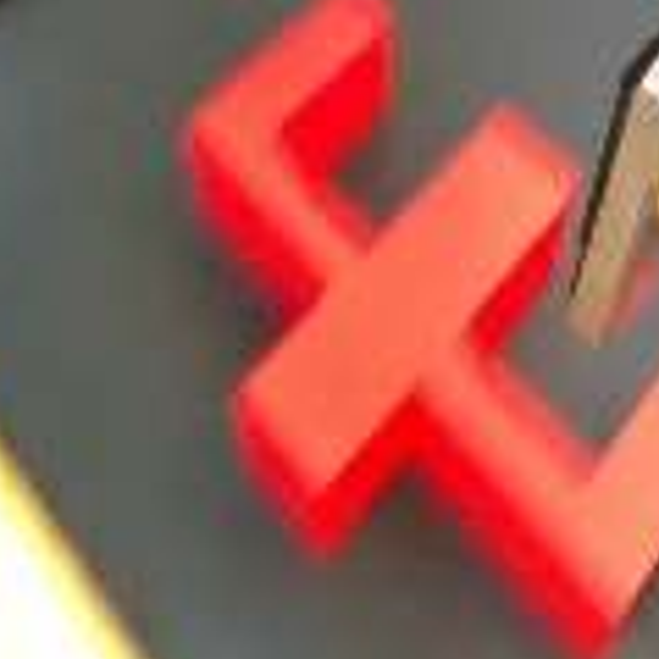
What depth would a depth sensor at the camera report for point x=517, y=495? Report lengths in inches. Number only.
8.1
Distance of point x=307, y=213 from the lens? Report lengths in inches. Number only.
9.5
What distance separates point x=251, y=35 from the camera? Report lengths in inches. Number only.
12.3
